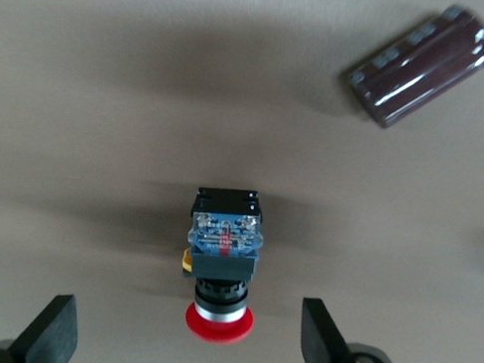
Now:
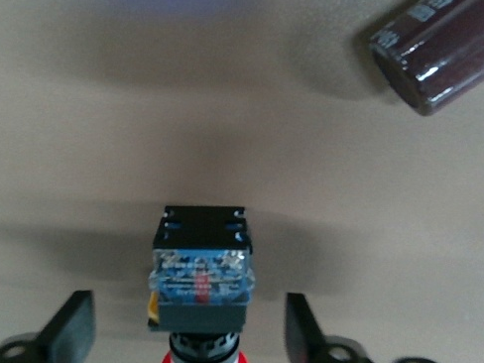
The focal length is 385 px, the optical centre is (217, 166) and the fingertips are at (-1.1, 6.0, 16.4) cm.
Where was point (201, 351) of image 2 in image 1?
[220, 294]
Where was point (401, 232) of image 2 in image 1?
[372, 215]
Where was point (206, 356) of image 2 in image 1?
[224, 298]
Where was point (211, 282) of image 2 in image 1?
[232, 239]
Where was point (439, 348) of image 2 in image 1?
[403, 314]
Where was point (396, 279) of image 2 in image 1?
[369, 252]
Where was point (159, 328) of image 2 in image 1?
[191, 274]
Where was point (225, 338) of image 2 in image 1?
[238, 286]
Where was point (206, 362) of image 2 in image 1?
[223, 303]
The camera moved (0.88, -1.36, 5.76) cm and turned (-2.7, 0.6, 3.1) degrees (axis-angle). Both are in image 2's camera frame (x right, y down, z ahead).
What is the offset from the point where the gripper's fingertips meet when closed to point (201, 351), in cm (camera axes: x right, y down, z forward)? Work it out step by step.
Same point in image 1: (220, 294)
Lens distortion: small
With the camera's turn undone = (220, 294) rotated by (2.7, -0.6, -3.1) degrees = (222, 274)
Shift in y = 274 - 351 = -77 px
Pixels from centre = 274 - 166 = 108 px
Depth = (focal length · move down - pixels from centre · move ahead) / shift = (385 · (-1.36) - 108 · 5.76) / (-77) = (-523.6 - 622.08) / (-77) = -1145.68 / (-77) = 14.9 cm
Right of the camera = (x - centre x) · depth / focal length = (201 - 217) · 14.9 / 385 = -0.6 cm
Down from the camera = (y - centre y) · depth / focal length = (351 - 166) · 14.9 / 385 = 7.2 cm
Offset = (right, down, depth) - fingertips = (-0.6, 7.2, 14.9) - (-1.1, 6.0, 16.4) = (0.5, 1.2, -1.5) cm
Is that point where the fingertips would close? maybe
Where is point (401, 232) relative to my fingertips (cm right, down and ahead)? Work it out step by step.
Same point in image 1: (372, 215)
Lens distortion: small
With the camera's turn undone = (372, 215) rotated by (2.7, -0.6, -3.1) degrees = (369, 188)
Shift in y = 188 - 232 = -44 px
Pixels from centre = 188 - 166 = 22 px
Depth = (focal length · move down - pixels from centre · move ahead) / shift = (385 · (-1.36) - 22 · 5.76) / (-44) = (-523.6 - 126.72) / (-44) = -650.32 / (-44) = 14.8 cm
Right of the camera = (x - centre x) · depth / focal length = (401 - 217) · 14.8 / 385 = 7.1 cm
Down from the camera = (y - centre y) · depth / focal length = (232 - 166) · 14.8 / 385 = 2.5 cm
Offset = (right, down, depth) - fingertips = (7.1, 2.5, 14.8) - (-1.1, 6.0, 16.4) = (8.2, -3.5, -1.6) cm
Is that point where the fingertips would close? no
